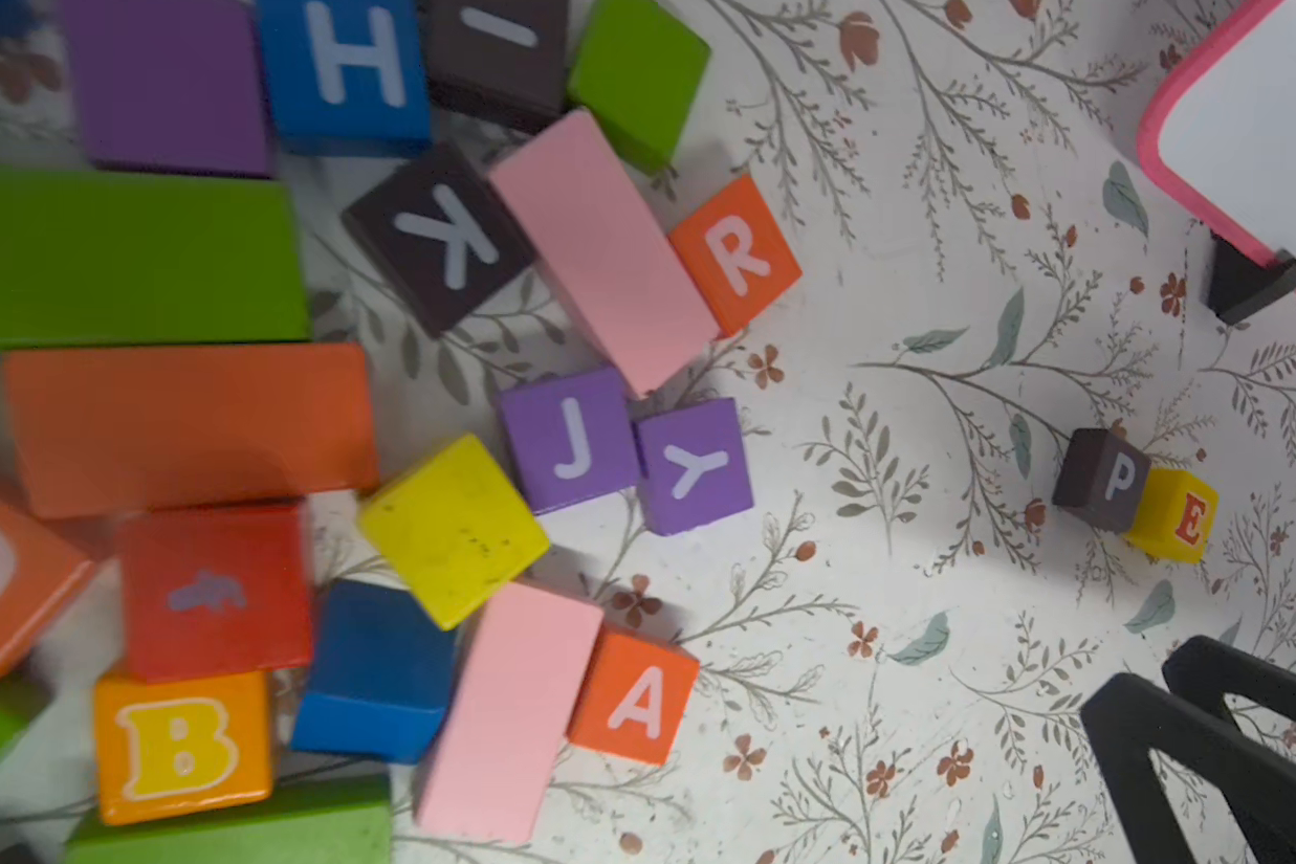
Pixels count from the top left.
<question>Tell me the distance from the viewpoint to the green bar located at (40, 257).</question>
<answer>About 12.7 cm.</answer>
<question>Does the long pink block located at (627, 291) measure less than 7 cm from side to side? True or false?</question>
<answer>True</answer>
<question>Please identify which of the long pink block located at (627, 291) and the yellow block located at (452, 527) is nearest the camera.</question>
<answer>The yellow block, by the look of it.</answer>
